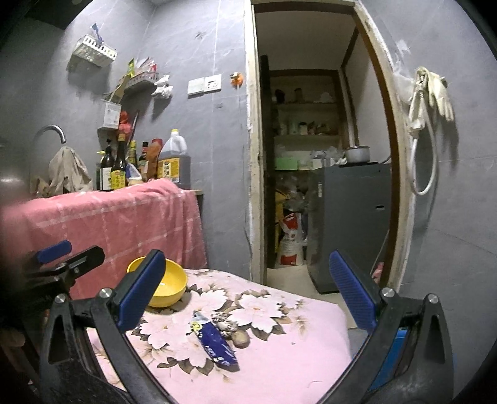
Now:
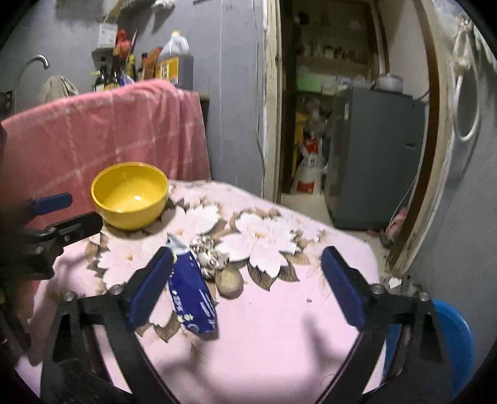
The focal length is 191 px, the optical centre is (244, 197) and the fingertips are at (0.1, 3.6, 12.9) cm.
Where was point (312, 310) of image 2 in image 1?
[296, 348]
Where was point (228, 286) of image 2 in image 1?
[241, 340]
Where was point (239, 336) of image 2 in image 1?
[252, 366]
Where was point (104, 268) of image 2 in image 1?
[146, 334]
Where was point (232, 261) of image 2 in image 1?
[240, 325]
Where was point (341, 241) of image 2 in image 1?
[315, 305]
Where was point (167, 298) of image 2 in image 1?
[200, 351]
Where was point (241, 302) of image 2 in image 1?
[250, 349]
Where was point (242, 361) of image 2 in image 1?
[256, 379]
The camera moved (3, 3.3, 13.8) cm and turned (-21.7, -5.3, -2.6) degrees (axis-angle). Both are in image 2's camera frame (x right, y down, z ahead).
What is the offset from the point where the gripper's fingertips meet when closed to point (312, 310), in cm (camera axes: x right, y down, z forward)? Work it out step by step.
In image 1: (296, 348)
Lens distortion: too large to triangulate
Depth by eye ≈ 16.6 cm
Right of the camera ≈ 7.0 cm
Down from the camera ≈ 11.9 cm
From the fingertips = (right, down, depth) - fingertips = (7.0, 11.9, 16.6) - (0.1, 3.6, 12.9) = (6.9, 8.3, 3.7) cm
Is that point where the fingertips would close? no
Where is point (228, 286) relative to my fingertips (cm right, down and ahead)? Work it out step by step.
In image 1: (241, 340)
Lens distortion: too large to triangulate
Depth by eye ≈ 19.1 cm
Right of the camera ≈ -1.7 cm
Down from the camera ≈ 9.6 cm
From the fingertips = (right, down, depth) - fingertips = (-1.7, 9.6, 19.1) - (0.1, 3.6, 12.9) = (-1.8, 6.0, 6.2) cm
Is that point where the fingertips would close? no
